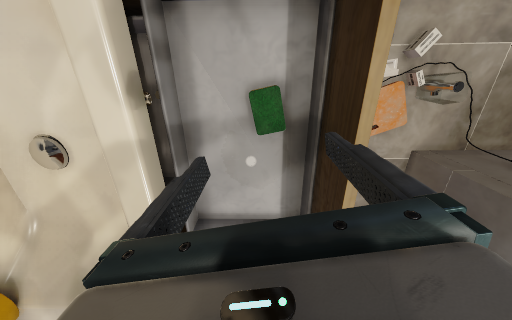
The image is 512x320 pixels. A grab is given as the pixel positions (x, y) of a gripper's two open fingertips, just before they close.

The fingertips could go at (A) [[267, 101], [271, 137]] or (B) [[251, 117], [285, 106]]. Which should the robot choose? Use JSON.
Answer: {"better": "B", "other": "finger_hits_object"}

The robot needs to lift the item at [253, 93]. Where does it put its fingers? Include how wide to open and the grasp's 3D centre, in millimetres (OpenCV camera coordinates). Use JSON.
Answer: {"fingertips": [[248, 114], [287, 105]], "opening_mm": 86, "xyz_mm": [26, -111, 424]}

